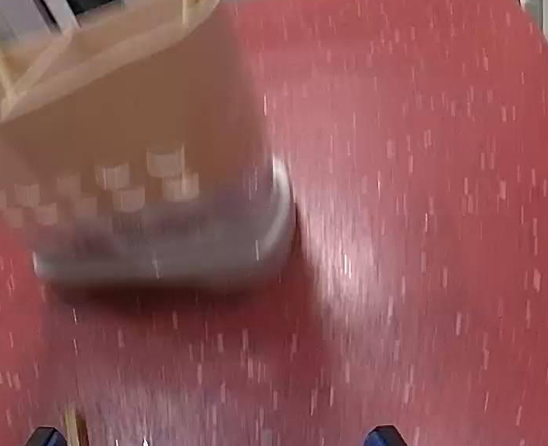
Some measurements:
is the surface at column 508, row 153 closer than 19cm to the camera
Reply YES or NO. NO.
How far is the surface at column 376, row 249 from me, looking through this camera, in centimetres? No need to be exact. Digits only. 23
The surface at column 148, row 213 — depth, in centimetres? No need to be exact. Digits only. 21
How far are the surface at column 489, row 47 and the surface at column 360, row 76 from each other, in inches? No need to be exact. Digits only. 4
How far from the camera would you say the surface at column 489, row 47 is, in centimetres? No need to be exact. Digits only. 34
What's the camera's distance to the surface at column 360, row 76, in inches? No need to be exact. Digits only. 14
